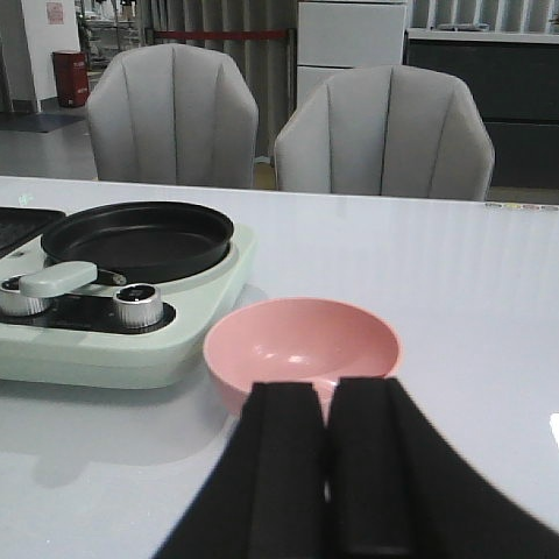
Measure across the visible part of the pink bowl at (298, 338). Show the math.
Actual size ≈ 12.9 cm
Edges: (205, 359), (401, 351)
Size in the image = √((401 - 205)² + (359 - 351)²) = 196 px
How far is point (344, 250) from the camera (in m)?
0.696
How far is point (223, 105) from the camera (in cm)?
172.5
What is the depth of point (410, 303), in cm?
57.4
